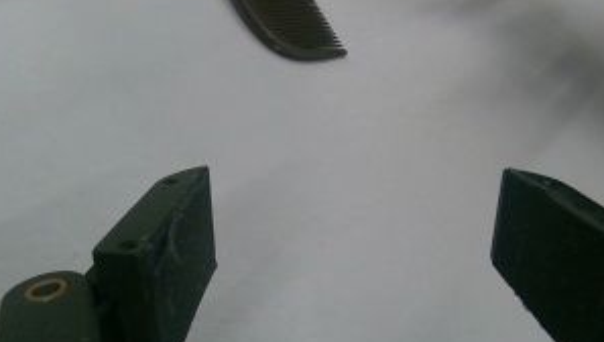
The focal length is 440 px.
Question: I want to know how far the spot at pixel (x=356, y=108) is from the camera.
Answer: In this image, the depth of the spot at pixel (x=356, y=108) is roughly 22.4 centimetres.

Question: please estimate depth for the spot at pixel (x=552, y=131)
Answer: From the viewpoint of this photo, the spot at pixel (x=552, y=131) is 28.0 centimetres away.

Question: distance from camera to the spot at pixel (x=84, y=21)?
Answer: From the lens, the spot at pixel (x=84, y=21) is about 19.1 centimetres away.

Question: Find the distance between the spot at pixel (x=161, y=76) and the spot at pixel (x=552, y=131).
Answer: The vector from the spot at pixel (x=161, y=76) to the spot at pixel (x=552, y=131) has a length of 23.8 centimetres.

Question: Judge whether the spot at pixel (x=196, y=86) lies more than 10 centimetres away from the camera. True or false?
Answer: True

Question: Tell me which of the spot at pixel (x=220, y=224) and the spot at pixel (x=161, y=76) sits nearer to the lens.
Answer: Checking the spot at pixel (x=220, y=224) against the spot at pixel (x=161, y=76), the one with less depth is the spot at pixel (x=220, y=224).

Question: From where this photo was taken, how far away is the spot at pixel (x=184, y=196)?
Answer: The estimated depth of the spot at pixel (x=184, y=196) from the camera is 8.5 centimetres.

